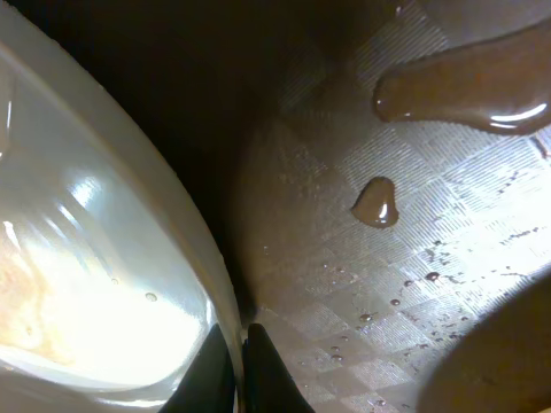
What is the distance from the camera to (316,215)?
77 mm

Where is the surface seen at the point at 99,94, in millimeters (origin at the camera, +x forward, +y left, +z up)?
(66, 33, 21)

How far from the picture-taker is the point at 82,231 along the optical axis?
0.093m

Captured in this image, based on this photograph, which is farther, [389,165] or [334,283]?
[334,283]

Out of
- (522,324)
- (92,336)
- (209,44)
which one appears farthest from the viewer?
(92,336)

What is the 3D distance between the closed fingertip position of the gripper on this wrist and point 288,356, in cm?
2.2

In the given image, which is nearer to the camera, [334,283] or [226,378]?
[226,378]

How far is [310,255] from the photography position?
84mm

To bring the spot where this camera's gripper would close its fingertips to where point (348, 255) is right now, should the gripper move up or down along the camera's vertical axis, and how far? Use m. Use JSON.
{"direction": "up", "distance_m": 0.024}

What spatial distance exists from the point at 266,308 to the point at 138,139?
5.4 centimetres

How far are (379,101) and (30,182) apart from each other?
82 millimetres

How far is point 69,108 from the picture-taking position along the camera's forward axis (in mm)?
64

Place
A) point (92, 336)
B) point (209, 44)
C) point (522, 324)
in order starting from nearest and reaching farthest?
point (209, 44) → point (522, 324) → point (92, 336)

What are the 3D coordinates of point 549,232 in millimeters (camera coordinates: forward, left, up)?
(70, -48, -5)

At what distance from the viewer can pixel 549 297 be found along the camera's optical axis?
79 millimetres

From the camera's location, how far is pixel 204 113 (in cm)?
6.7

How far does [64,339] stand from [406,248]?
12.2 cm

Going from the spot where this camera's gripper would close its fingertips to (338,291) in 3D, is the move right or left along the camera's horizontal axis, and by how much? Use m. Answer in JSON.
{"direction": "right", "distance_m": 0.024}

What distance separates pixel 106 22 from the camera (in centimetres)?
6.0

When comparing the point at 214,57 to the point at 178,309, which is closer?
the point at 214,57

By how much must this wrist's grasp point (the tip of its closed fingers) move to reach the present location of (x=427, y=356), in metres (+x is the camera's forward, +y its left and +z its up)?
(0.003, -0.048, -0.003)

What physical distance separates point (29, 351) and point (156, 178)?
0.122 meters

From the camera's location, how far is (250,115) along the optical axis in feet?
0.217

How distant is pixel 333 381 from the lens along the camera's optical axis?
113 millimetres

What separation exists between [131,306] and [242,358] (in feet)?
0.148

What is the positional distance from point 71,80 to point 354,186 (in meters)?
0.056

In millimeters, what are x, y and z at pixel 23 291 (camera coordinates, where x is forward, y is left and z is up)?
(116, 84, -29)
